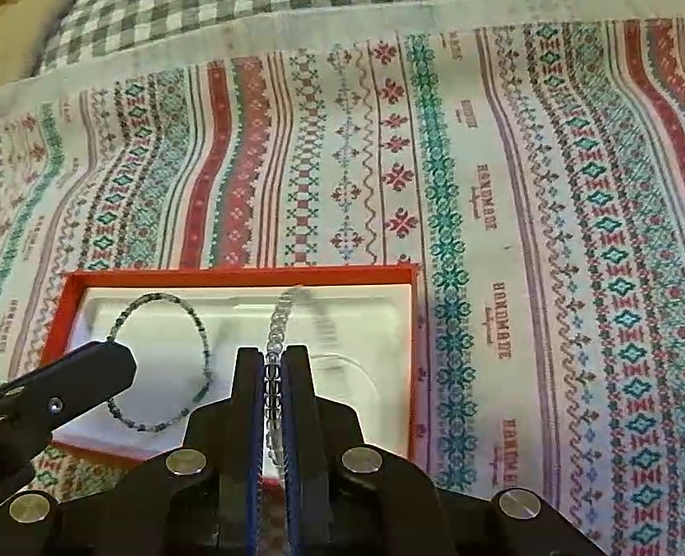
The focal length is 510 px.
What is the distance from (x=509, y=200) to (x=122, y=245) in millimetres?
239

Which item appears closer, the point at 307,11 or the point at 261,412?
the point at 261,412

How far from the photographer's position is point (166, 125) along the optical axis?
14.11 inches

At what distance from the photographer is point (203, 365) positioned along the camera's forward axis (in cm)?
22.5

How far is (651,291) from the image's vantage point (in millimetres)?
232

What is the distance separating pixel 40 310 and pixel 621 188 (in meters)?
0.369

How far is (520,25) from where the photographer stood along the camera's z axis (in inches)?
11.75

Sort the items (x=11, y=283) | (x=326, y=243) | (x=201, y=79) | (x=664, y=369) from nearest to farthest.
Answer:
1. (x=664, y=369)
2. (x=326, y=243)
3. (x=11, y=283)
4. (x=201, y=79)

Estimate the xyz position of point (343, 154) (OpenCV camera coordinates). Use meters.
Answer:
(0.001, -0.075, 0.306)

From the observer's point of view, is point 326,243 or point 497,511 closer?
point 497,511

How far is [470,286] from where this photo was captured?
25.8 cm

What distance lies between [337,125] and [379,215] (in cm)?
8.7

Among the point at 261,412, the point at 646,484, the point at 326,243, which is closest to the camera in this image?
the point at 261,412

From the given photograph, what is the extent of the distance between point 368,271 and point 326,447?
0.425 feet

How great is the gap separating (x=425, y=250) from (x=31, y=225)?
0.284 m

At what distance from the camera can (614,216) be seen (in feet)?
0.829

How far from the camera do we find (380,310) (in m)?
0.220

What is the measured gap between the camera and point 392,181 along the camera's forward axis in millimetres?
287

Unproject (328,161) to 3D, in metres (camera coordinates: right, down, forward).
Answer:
(-0.008, -0.071, 0.305)

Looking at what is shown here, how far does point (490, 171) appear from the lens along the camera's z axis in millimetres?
277

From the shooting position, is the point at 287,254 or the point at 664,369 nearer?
the point at 664,369

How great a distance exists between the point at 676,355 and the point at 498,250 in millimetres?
113

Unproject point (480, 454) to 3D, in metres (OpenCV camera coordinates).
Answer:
(0.065, 0.082, 0.220)
